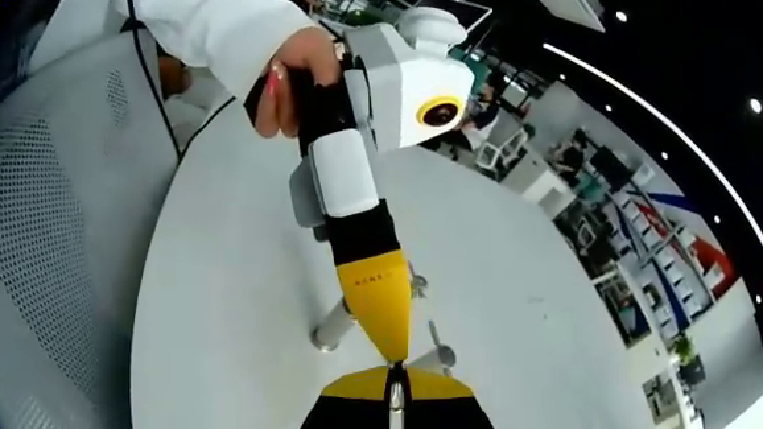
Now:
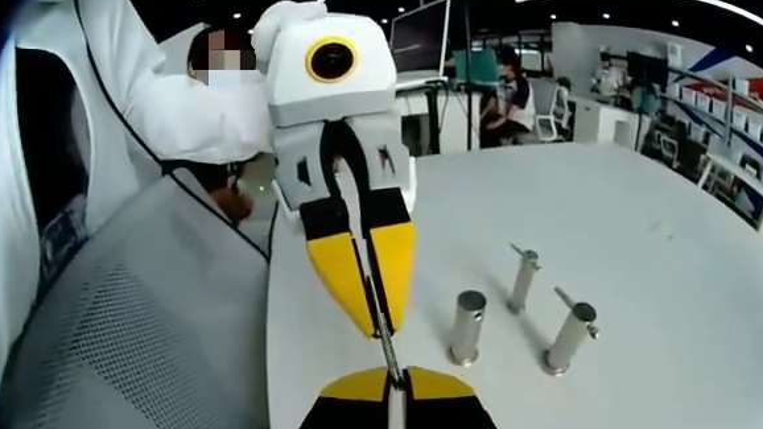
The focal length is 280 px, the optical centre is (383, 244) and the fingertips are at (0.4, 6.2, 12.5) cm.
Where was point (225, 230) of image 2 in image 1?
[154, 108]
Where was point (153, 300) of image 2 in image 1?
[58, 172]
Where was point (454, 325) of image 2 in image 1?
[328, 314]
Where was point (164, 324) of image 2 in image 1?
[60, 198]
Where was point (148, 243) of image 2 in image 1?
[78, 97]
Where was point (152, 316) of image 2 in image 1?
[51, 192]
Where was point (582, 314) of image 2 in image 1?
[444, 357]
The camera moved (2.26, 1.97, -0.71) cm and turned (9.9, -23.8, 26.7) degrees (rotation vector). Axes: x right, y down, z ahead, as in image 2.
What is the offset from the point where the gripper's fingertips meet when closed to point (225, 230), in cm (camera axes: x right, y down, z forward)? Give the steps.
In image 1: (154, 108)
Lens distortion: too large to triangulate
Depth by eye ≈ 29.3 cm
Right of the camera ≈ -18.7 cm
Down from the camera ≈ -1.7 cm
From the fingertips = (right, down, depth) - fingertips = (-18.7, -1.7, 29.3) - (0.4, 6.2, 12.5) = (-19.1, -7.9, 16.8) cm
If I closed now, would that point be between the fingertips? no
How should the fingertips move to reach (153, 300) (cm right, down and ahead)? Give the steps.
In image 1: (58, 172)
Lens distortion: too large to triangulate
Depth by eye ≈ 16.9 cm
Right of the camera ≈ -18.9 cm
Down from the camera ≈ 4.6 cm
From the fingertips = (right, down, depth) - fingertips = (-18.9, 4.6, 16.9) - (0.4, 6.2, 12.5) = (-19.3, -1.6, 4.4) cm
If I closed now, would that point be between the fingertips? no
